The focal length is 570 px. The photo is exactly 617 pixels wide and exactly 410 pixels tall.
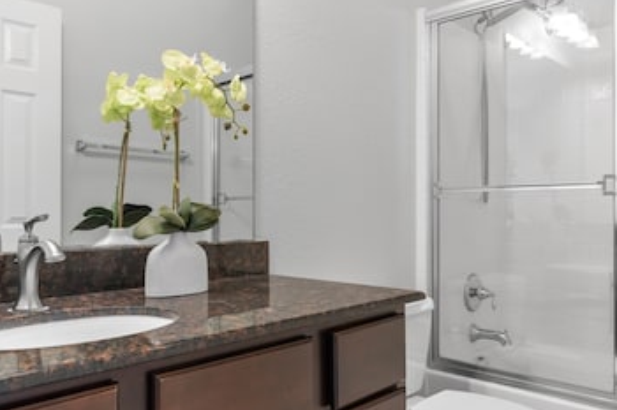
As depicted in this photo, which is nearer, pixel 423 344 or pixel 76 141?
pixel 76 141

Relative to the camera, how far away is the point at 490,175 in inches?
94.5

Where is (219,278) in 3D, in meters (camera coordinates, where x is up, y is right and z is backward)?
(-0.19, -0.23, -1.48)

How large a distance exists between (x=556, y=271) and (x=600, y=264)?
0.59 ft

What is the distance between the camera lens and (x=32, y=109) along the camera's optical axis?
117cm

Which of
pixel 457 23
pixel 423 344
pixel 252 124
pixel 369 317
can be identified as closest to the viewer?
pixel 369 317

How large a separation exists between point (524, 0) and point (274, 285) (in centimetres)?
153

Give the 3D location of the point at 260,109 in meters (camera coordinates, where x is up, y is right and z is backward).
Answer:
(0.27, -0.14, -1.65)

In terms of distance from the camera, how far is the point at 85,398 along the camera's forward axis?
0.68 meters

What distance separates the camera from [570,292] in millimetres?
2362

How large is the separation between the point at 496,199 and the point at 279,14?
3.99ft

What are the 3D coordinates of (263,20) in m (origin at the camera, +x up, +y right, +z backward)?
(0.54, -0.13, -1.67)

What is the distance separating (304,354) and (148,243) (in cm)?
57

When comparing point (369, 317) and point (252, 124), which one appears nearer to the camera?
point (369, 317)

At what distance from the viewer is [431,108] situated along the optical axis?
7.51 ft

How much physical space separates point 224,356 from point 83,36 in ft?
2.66

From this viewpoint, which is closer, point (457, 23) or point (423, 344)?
point (423, 344)

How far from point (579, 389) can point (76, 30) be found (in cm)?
190

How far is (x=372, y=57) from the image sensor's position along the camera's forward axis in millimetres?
2082

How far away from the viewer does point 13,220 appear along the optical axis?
3.72 feet

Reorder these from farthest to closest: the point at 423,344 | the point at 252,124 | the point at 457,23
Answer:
the point at 457,23 → the point at 423,344 → the point at 252,124

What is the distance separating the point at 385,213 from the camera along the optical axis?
2124 millimetres

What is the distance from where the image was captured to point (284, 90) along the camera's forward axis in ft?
5.66
